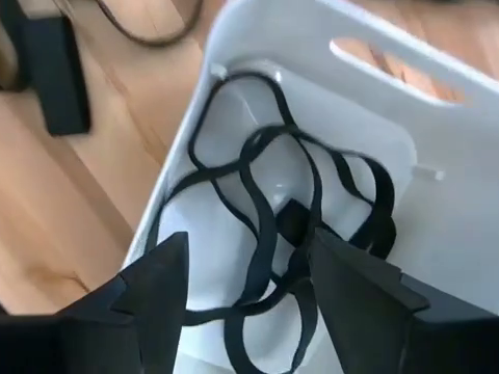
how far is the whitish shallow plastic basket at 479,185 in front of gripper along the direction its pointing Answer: The whitish shallow plastic basket at 479,185 is 44 mm ahead.
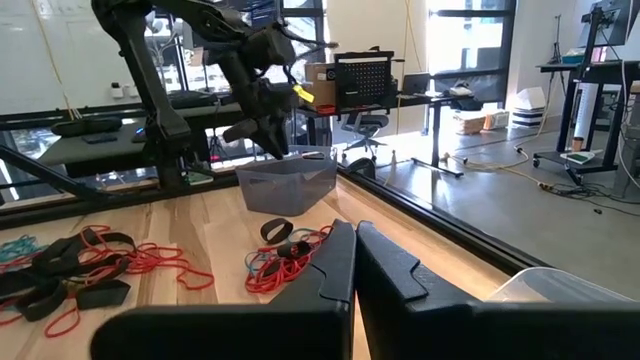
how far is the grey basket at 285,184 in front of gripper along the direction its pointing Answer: The grey basket at 285,184 is 418 mm ahead.
